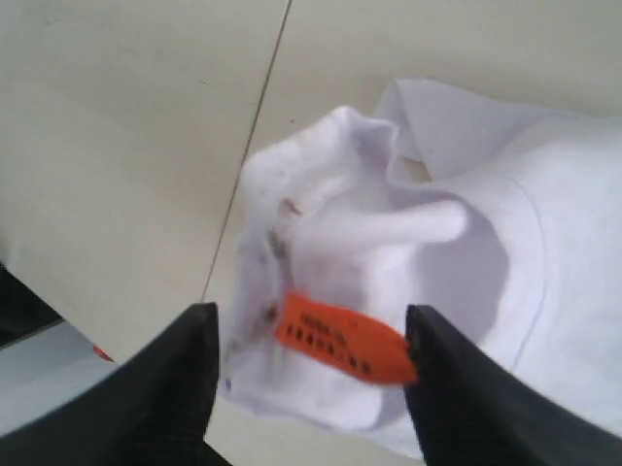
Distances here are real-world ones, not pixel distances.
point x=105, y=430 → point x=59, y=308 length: 535 millimetres.
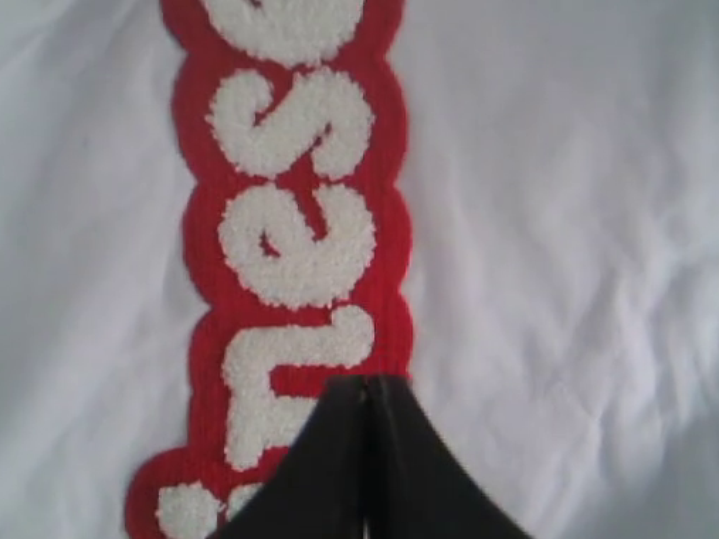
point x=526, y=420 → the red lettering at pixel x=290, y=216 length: 95 millimetres.
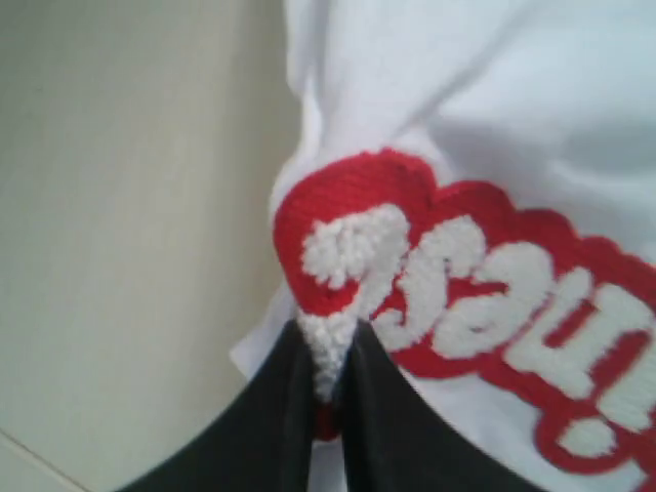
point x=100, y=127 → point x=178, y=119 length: 42 millimetres.
